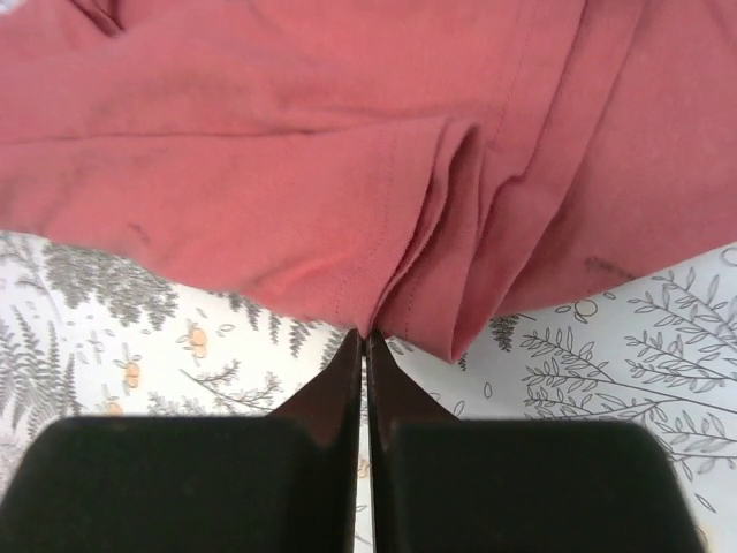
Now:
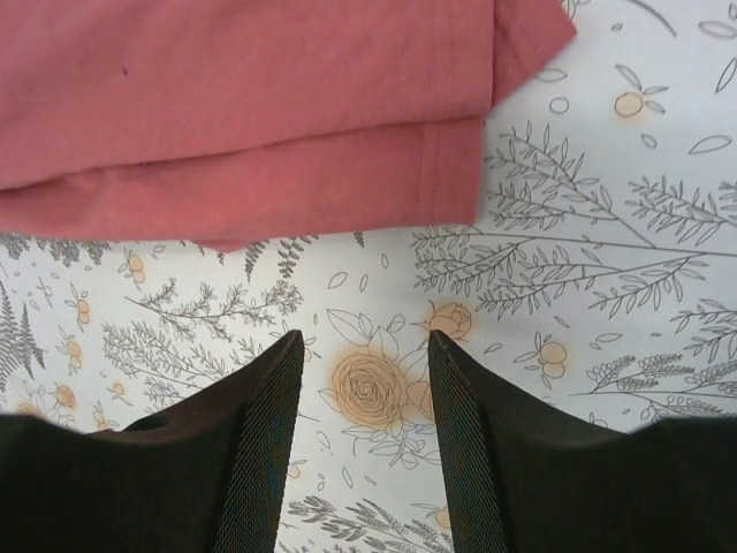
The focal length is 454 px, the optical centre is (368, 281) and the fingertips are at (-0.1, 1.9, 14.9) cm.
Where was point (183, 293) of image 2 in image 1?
[245, 378]
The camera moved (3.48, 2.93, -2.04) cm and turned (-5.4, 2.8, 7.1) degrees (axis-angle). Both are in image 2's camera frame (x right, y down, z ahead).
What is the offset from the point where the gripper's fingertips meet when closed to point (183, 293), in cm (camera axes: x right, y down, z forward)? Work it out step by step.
Same point in image 1: (245, 378)
Lens distortion: small
With the camera's turn undone = (245, 378) rotated by (5.4, -2.8, -7.1) degrees = (234, 351)
Shift in y = 351 − 293 = 58 px
Pixels from centre = 351 − 281 = 70 px
Depth = (focal length × move down − pixels from centre × move ahead) ÷ shift = (454 × 2.93 − 70 × (-2.04)) ÷ 58 = (1330.22 − (-142.8)) ÷ 58 = 1473.02 ÷ 58 = 25.4 cm
Right of the camera = (x − centre x) × depth ÷ focal length = (183 − 368) × 25.4 ÷ 454 = -10.4 cm
Down from the camera = (y − centre y) × depth ÷ focal length = (293 − 281) × 25.4 ÷ 454 = 0.7 cm
Offset = (right, down, depth) − fingertips = (-10.4, 0.7, 25.4) − (-0.1, 1.9, 14.9) = (-10.3, -1.2, 10.5) cm
Between the fingers? no
